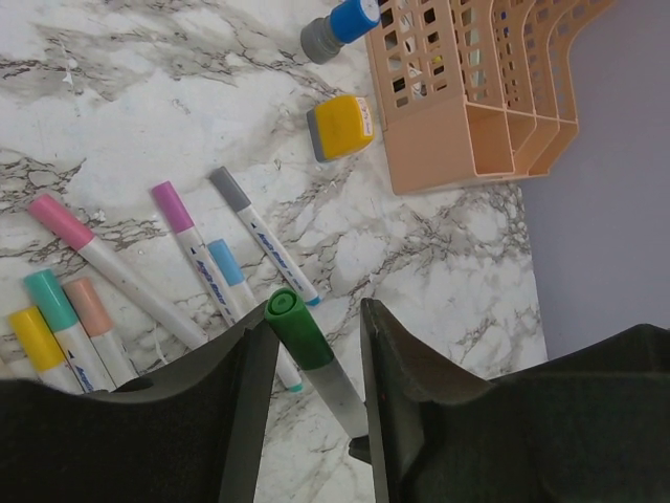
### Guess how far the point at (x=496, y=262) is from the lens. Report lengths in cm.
Roughly 55.4 centimetres

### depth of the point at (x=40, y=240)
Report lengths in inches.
Roughly 8.1 inches

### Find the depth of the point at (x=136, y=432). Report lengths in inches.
Roughly 1.9 inches

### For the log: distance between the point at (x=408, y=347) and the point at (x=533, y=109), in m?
Roughly 0.443 metres

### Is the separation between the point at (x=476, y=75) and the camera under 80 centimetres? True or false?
True

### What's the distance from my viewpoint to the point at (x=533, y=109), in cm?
Roughly 44.8 centimetres

